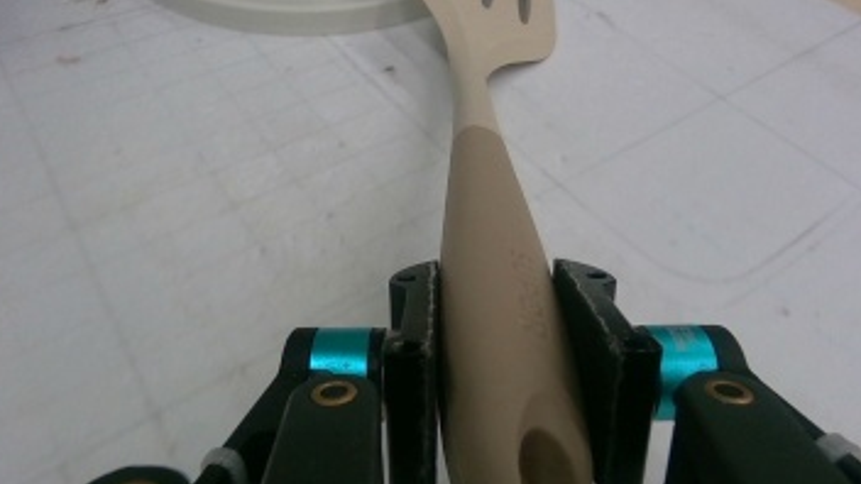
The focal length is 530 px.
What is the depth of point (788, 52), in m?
0.262
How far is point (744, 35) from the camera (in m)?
0.268
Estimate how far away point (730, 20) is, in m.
0.276
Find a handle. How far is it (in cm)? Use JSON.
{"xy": [512, 429], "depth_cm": 7.4}
